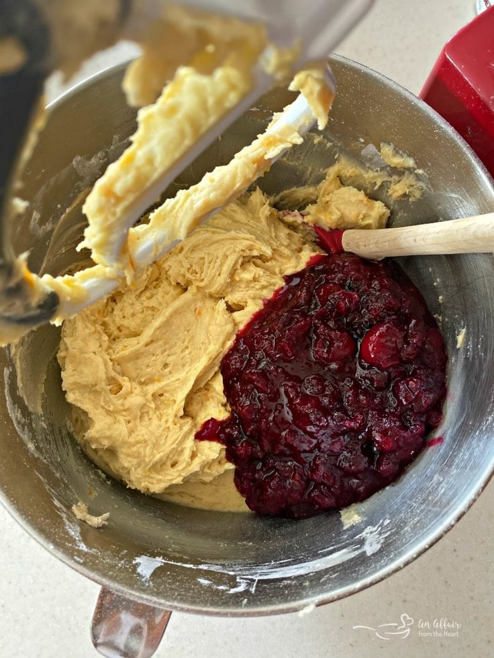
### What distance separates the yellow cake batter from the camera?
About 35 cm.

